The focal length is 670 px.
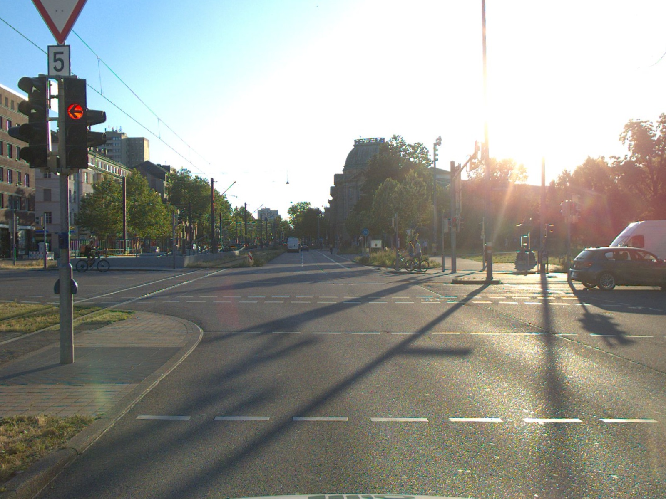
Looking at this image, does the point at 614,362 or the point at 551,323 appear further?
the point at 551,323

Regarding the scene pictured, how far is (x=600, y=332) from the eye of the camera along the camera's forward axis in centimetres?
1223

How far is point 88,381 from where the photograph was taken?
7.45 metres

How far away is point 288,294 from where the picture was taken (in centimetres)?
2095

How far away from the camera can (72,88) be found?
829cm

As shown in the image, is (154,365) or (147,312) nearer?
(154,365)

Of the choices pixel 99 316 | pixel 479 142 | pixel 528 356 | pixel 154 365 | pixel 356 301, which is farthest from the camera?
pixel 479 142

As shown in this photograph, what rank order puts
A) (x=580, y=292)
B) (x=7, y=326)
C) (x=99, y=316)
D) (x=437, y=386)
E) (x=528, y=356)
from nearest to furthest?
(x=437, y=386) → (x=528, y=356) → (x=7, y=326) → (x=99, y=316) → (x=580, y=292)

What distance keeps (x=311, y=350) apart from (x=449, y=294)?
11.7 meters

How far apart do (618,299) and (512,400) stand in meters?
14.2

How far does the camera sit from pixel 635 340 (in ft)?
36.7

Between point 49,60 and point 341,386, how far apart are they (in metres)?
5.18

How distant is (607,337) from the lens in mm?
11587

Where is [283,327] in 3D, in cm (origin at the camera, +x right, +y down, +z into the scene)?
(-92, 139, 1245)

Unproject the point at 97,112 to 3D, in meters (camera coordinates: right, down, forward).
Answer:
(-3.04, -1.69, 8.62)

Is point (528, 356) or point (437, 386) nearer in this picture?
point (437, 386)

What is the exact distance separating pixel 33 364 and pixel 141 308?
7.81 metres

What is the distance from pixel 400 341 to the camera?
35.9 ft

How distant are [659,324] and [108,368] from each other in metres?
11.0

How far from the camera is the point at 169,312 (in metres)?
15.3

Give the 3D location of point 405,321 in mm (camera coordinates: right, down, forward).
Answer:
(1484, 1406, 13836)

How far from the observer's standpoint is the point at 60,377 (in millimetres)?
7698

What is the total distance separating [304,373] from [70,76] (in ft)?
15.2
